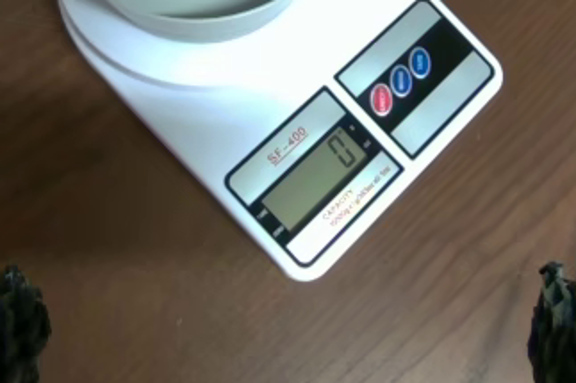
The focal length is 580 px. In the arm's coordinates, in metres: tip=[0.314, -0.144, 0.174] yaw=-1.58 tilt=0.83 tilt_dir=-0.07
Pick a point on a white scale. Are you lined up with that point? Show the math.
White scale: at (307, 113)
Where the gripper would land if lowered vertically: (262, 323)
Error right in the image ≈ 0.018 m
Error up in the image ≈ 0.093 m
Image right, in the arm's axes = (cos(yaw), sin(yaw)) = (cos(-1.58), sin(-1.58)) = (-0.009, -1.000)
Image up, in the arm's axes = (-sin(yaw), cos(yaw)) = (1.000, -0.009)
Move = error right · image right + error up · image up = 0.018 · (-0.009, -1.000) + 0.093 · (1.000, -0.009) = (0.093, -0.019) m
Target = tip + move = (0.314, -0.144) + (0.093, -0.019) = (0.407, -0.163) m
Distance to move = √(0.093² + (-0.019)²) = 0.095 m
Lined up (within 0.02 m)? 0.095 ≥ 0.02, so no
